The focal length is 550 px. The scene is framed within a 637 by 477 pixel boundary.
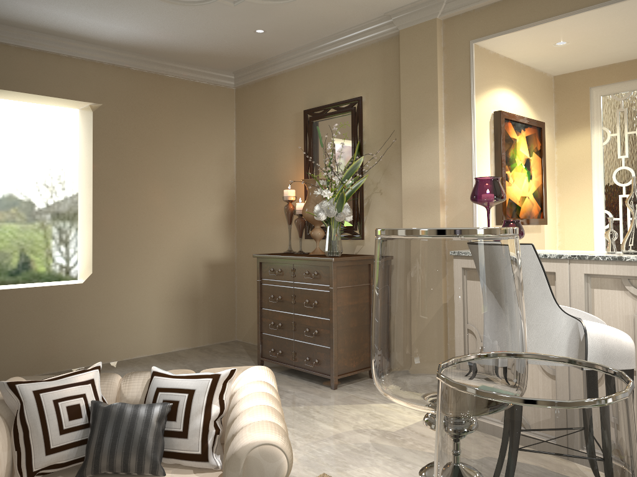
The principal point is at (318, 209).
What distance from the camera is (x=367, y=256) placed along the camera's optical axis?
11.7ft

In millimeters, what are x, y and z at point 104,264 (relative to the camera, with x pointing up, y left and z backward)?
(-414, 1599, -4122)

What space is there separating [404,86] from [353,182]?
0.69 metres

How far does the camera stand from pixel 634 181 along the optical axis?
2315 millimetres

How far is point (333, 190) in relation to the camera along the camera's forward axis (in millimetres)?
3522

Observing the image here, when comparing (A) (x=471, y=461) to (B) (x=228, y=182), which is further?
(B) (x=228, y=182)

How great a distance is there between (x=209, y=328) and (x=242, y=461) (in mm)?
3656

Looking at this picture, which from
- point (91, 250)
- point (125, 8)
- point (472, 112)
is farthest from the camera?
point (91, 250)

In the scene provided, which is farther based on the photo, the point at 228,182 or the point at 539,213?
the point at 228,182

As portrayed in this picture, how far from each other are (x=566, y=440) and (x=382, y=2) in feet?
10.6

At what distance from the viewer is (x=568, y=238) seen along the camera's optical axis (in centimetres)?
386

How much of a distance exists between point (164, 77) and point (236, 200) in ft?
3.97

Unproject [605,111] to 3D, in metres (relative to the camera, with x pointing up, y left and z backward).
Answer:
(0.66, -1.93, -3.71)

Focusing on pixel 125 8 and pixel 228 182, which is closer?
pixel 125 8

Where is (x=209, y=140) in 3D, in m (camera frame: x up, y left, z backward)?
(0.59, 0.94, -4.78)

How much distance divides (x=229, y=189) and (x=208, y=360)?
1522 mm

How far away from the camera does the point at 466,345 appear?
0.80 m

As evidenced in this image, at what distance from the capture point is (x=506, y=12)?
10.1ft

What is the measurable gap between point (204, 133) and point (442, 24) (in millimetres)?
2272

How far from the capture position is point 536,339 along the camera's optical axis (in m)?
1.85

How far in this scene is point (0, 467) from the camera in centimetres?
134

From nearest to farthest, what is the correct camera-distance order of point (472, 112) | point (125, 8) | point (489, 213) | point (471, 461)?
point (471, 461) → point (489, 213) → point (472, 112) → point (125, 8)

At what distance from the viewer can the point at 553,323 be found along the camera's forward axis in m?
1.83
